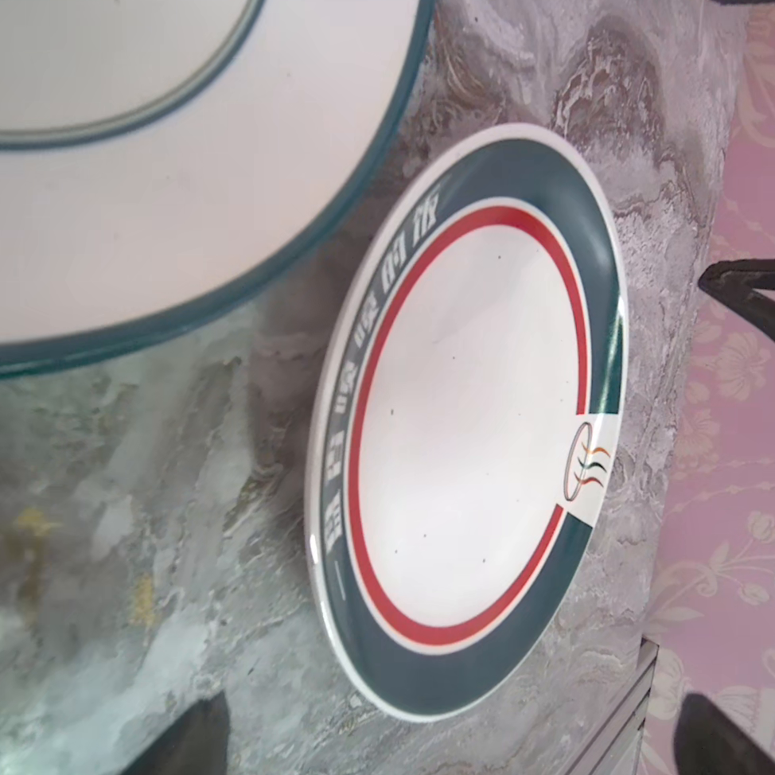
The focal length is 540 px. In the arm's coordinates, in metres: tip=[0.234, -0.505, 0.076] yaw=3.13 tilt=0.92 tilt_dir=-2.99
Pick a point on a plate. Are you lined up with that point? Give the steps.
Plate: at (465, 429)
Spot straight below the gripper: (241, 590)
Offset right in the picture ≈ 0.090 m
Offset up in the picture ≈ 0.013 m
Picture right, in the arm's axes = (cos(yaw), sin(yaw)) = (cos(3.13), sin(3.13)) = (-1.000, 0.012)
Picture up, in the arm's axes = (-sin(yaw), cos(yaw)) = (-0.012, -1.000)
Move = offset right × picture right + offset up × picture up = 0.090 × (-1.000, 0.012) + 0.013 × (-0.012, -1.000) = (-0.090, -0.012) m
Target = tip + move = (0.234, -0.505) + (-0.090, -0.012) = (0.144, -0.517) m
Distance to move = √((-0.090)² + (-0.012)²) = 0.091 m
Lined up (within 0.02 m)? 0.091 ≥ 0.02, so no
